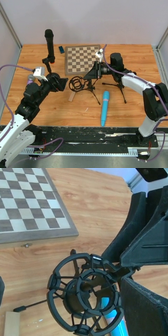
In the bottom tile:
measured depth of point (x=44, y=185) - 55.6 cm
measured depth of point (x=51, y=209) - 52.3 cm
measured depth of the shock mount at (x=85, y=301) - 22.2 cm
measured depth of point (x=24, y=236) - 42.9 cm
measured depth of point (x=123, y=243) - 29.5 cm
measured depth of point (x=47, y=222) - 49.0 cm
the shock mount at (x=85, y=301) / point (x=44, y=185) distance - 42.3 cm
